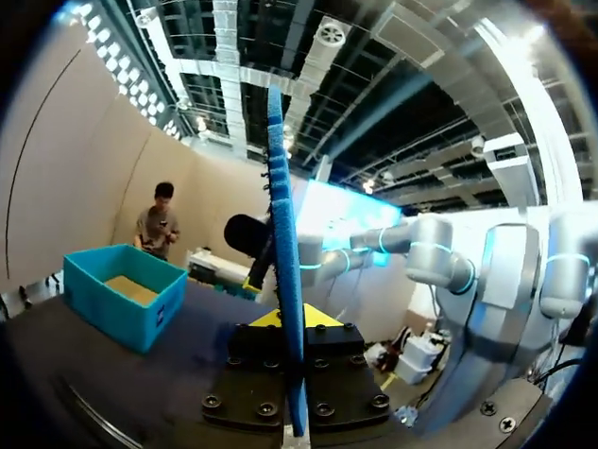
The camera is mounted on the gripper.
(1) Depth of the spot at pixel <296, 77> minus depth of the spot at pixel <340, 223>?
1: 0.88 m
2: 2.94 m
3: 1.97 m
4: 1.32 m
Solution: 3
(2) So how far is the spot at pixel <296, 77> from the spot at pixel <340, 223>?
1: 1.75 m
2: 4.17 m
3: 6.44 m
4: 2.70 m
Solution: 2
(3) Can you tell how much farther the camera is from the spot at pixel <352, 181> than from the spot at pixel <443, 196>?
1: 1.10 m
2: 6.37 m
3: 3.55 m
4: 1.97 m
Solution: 4
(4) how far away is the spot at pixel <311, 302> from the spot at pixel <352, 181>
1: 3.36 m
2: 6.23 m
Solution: 2
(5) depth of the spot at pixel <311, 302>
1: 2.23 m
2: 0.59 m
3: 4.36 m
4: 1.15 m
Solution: 1
